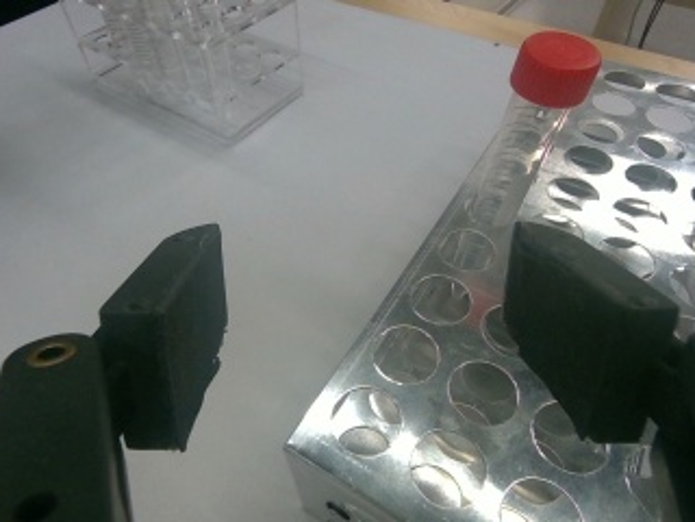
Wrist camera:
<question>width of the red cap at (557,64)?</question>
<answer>1.9 centimetres</answer>
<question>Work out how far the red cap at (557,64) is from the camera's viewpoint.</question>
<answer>Maybe 12.0 centimetres.</answer>
